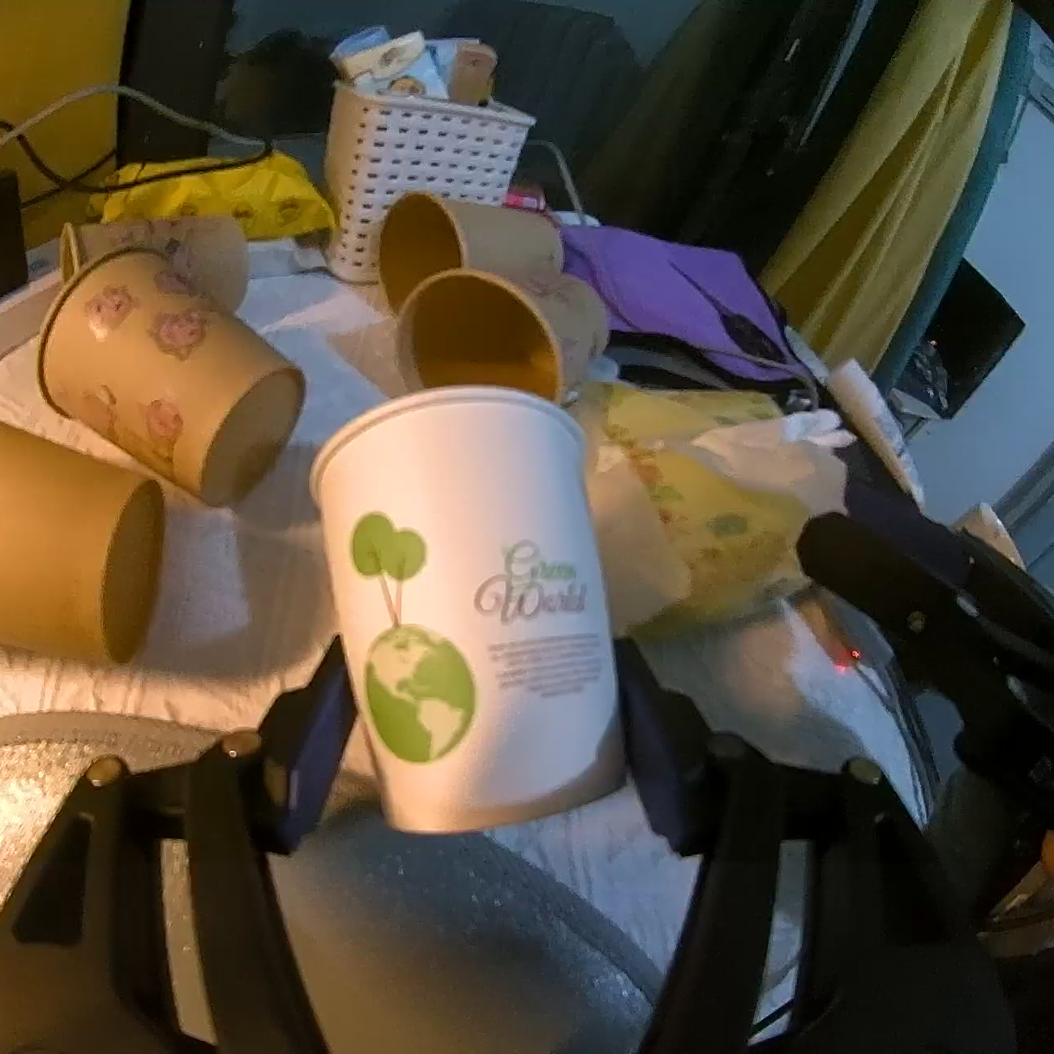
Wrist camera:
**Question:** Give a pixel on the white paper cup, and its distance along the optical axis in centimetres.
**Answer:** 476,601, 9 cm

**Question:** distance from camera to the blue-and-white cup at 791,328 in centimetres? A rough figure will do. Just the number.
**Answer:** no blue-and-white cup in view

